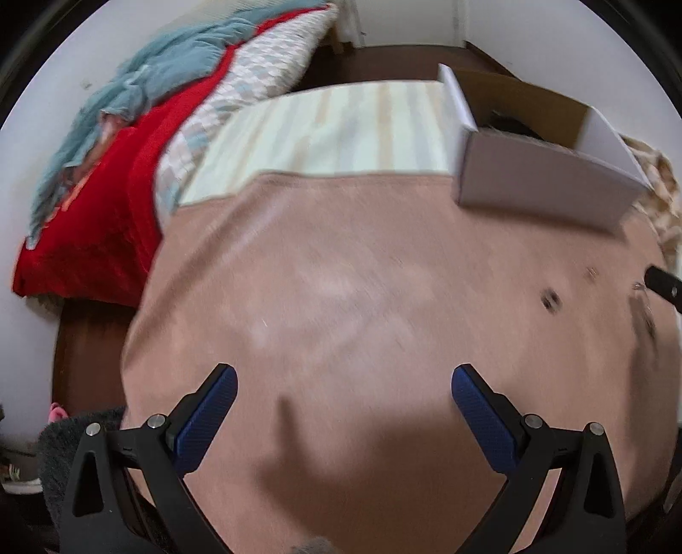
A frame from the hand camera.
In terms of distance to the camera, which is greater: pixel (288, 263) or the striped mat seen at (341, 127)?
Between pixel (288, 263) and the striped mat seen at (341, 127), the object deeper in the scene is the striped mat seen at (341, 127).
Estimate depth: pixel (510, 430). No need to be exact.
The distance between the lens and pixel (510, 430) is 61 mm.
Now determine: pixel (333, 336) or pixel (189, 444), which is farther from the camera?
Measured from the camera, the farther of pixel (333, 336) and pixel (189, 444) is pixel (333, 336).
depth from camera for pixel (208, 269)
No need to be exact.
The image puts pixel (208, 269) at a depth of 198 mm.
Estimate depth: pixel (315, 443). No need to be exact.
Pixel (315, 443) appears at a camera distance of 136 mm.
